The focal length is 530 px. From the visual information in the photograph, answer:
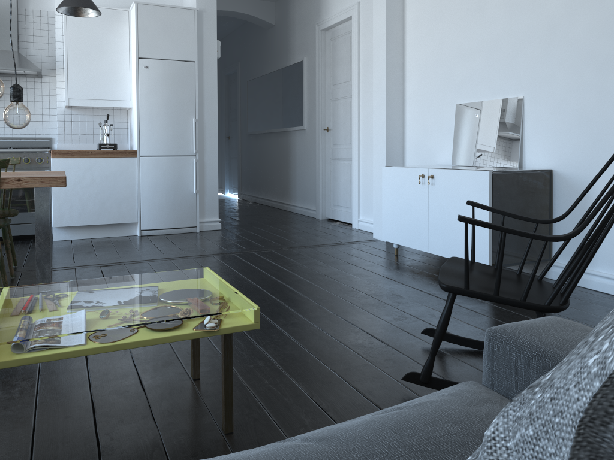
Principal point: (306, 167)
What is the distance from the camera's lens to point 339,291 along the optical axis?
3.22m

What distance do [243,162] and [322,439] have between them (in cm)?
860

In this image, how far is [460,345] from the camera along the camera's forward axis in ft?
7.62

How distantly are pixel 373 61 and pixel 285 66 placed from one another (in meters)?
2.65

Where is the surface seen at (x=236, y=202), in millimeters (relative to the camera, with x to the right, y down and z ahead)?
(-1192, 593, 8932)

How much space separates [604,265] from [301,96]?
4590mm

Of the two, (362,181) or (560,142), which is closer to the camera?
(560,142)

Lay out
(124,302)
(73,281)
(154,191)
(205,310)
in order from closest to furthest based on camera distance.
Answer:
(73,281) < (154,191) < (124,302) < (205,310)

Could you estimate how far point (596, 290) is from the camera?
10.5 ft

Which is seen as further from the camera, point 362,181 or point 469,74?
point 362,181

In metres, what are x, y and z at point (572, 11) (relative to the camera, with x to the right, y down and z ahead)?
(1.69, -0.99, 3.35)

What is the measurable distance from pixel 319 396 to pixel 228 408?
38 centimetres

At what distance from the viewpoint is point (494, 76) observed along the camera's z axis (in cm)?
396

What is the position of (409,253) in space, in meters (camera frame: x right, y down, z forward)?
(0.86, 0.72, 4.43)

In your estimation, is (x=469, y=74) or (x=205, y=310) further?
(x=205, y=310)

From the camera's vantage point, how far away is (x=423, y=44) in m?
4.73

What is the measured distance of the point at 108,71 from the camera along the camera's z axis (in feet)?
18.1

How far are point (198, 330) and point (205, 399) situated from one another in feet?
1.60

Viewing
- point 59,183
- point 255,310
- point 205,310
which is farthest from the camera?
point 205,310

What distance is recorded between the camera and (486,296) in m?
1.81

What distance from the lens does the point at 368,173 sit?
561 cm

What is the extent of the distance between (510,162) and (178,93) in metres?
3.35

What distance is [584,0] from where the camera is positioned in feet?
10.7
